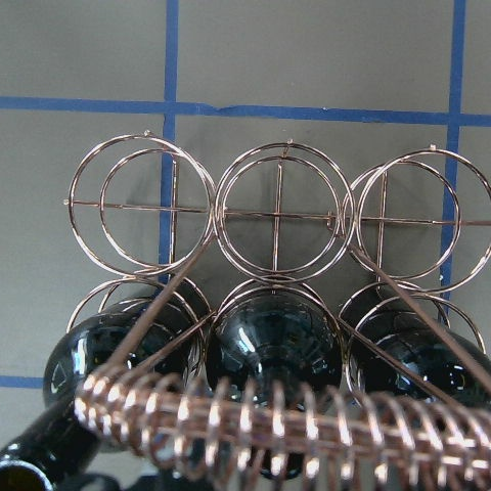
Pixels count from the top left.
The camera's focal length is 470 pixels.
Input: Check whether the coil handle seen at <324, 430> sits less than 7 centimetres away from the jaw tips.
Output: yep
